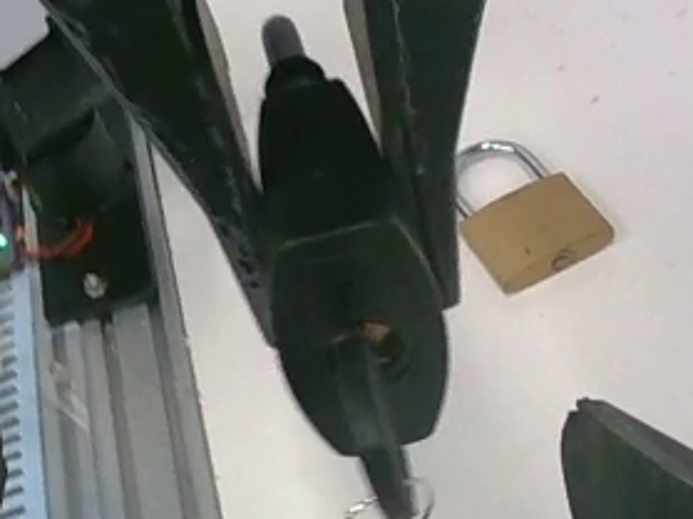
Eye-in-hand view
I want the one farther from the camera, point (540, 440) or point (336, 137).
point (540, 440)

I want the one farther from the camera, point (167, 40) or point (639, 142).
point (639, 142)

Find the distance between point (43, 53) and the camera. Use cm.
50.7 cm

